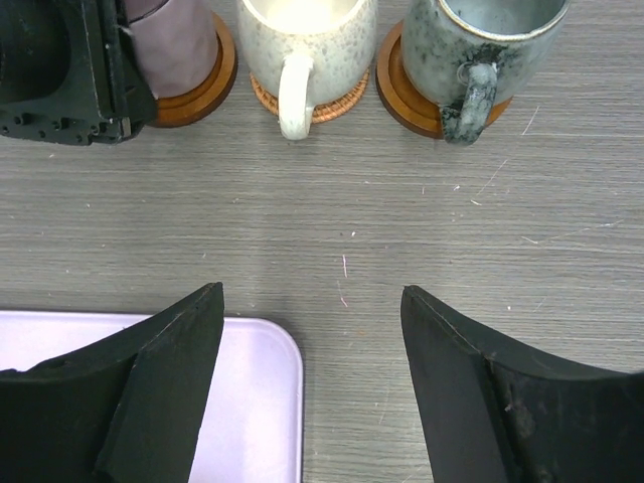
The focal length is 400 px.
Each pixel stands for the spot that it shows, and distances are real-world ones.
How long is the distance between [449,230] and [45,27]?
0.860 feet

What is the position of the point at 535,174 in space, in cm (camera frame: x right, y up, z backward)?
(16.8, 5.5, -30.0)

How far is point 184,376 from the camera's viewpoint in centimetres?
10.7

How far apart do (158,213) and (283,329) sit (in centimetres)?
13.3

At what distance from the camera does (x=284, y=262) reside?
0.295 metres

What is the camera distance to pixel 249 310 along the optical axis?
0.290m

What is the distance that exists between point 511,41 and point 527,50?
1.4 centimetres

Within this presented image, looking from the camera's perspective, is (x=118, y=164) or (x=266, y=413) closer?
(x=266, y=413)

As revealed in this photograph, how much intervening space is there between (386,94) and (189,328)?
25.4 centimetres

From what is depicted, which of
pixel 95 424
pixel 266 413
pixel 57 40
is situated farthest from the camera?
pixel 266 413

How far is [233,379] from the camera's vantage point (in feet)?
0.916

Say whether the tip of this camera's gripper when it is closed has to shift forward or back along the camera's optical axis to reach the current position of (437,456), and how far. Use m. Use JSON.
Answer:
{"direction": "back", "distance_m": 0.044}

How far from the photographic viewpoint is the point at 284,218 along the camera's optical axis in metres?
0.301

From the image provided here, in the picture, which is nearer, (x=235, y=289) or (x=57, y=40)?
(x=57, y=40)

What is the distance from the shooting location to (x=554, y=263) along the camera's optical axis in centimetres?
28.8

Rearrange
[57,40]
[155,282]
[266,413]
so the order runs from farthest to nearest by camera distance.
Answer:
1. [155,282]
2. [266,413]
3. [57,40]

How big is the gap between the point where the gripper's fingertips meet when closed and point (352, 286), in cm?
14.5

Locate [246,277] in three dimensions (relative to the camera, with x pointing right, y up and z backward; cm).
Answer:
(-5.2, -2.3, -29.4)

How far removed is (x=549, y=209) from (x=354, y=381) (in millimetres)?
194

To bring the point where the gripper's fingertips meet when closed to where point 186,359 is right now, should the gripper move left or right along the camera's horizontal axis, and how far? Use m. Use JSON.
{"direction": "left", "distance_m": 0.034}

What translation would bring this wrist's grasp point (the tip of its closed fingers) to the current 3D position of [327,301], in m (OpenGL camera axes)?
(0.010, -0.023, -0.140)

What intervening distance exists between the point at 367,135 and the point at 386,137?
15 mm

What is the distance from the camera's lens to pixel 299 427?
26.5 centimetres

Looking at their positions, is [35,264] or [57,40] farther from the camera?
[35,264]

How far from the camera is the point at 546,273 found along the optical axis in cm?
28.7

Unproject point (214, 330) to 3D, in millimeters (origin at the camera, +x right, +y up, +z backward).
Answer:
(-36, -30, -138)

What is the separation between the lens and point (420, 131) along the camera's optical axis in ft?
0.996
